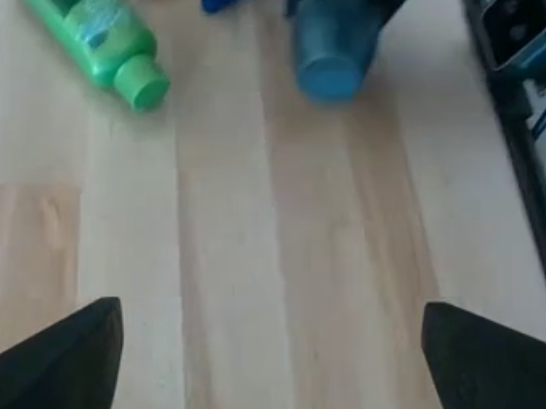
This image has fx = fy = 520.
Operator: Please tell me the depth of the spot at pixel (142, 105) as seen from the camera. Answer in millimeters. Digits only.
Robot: 249
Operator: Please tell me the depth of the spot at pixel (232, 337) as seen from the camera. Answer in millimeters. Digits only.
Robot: 231
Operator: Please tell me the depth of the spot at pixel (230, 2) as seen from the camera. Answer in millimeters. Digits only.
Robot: 302
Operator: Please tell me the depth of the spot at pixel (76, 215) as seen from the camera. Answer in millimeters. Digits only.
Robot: 238
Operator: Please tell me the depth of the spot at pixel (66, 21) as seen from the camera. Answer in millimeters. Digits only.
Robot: 240
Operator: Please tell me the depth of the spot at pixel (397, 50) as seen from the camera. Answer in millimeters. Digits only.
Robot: 320
